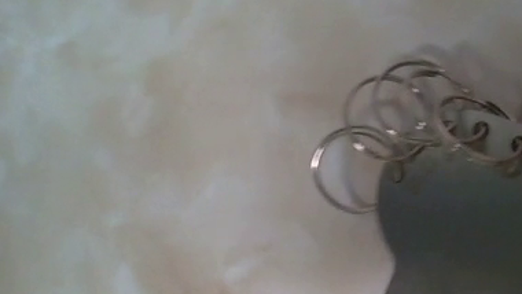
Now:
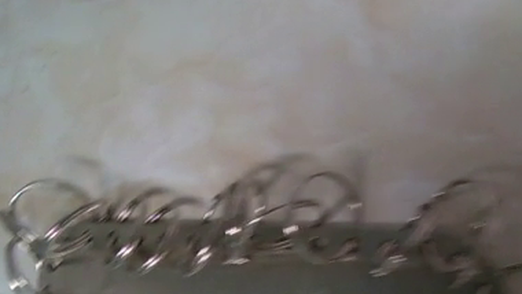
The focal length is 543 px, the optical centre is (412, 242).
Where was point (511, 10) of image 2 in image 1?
out of view
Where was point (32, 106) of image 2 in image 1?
out of view
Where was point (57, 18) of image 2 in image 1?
out of view
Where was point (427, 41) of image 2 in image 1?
out of view
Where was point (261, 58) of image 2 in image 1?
out of view
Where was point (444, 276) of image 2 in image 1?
out of view
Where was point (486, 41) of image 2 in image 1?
out of view
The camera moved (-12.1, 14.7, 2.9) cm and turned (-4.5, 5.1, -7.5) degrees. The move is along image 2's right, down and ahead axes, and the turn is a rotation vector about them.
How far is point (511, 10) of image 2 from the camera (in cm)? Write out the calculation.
Match in image 1: out of view, so can't triangulate
Estimated depth ≈ 13.3 cm
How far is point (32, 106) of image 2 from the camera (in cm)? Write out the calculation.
Match in image 1: out of view, so can't triangulate
Estimated depth ≈ 18.0 cm
